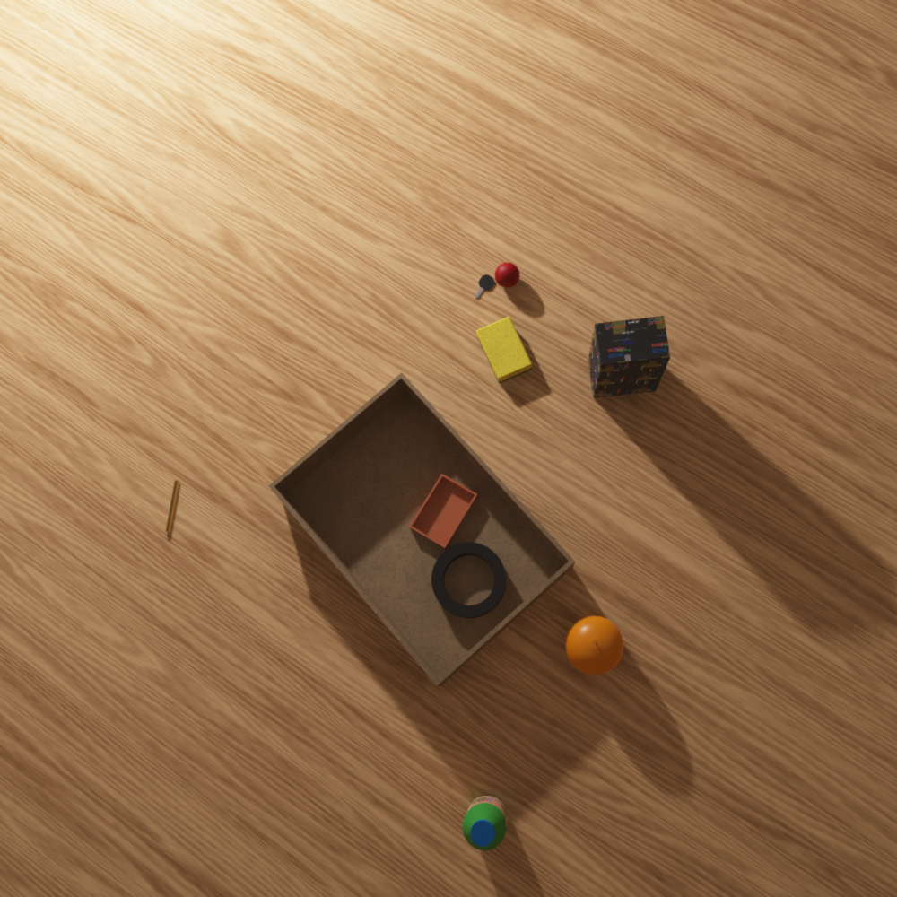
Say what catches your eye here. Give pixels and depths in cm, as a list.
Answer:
- tray (443, 511): 150.4 cm

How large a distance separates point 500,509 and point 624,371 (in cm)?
27.8

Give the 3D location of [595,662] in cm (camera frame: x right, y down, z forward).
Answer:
(20.3, 29.6, 137.4)

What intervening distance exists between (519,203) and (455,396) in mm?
342

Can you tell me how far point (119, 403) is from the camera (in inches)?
62.67

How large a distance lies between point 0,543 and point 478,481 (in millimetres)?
753

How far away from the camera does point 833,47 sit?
1.645 m

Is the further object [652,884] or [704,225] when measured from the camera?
[704,225]

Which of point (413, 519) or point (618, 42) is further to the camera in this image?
point (618, 42)

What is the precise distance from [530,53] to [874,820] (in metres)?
1.302

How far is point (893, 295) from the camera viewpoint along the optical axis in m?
1.537

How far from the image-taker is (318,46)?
172.0 centimetres

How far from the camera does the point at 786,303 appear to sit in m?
1.547

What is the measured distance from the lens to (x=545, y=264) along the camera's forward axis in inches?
62.72

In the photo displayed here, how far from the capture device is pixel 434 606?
1.475 meters

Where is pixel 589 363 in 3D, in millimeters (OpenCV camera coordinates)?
(217, -130, 1529)

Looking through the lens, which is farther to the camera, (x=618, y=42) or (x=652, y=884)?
(x=618, y=42)

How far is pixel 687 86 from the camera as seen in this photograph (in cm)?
164.8
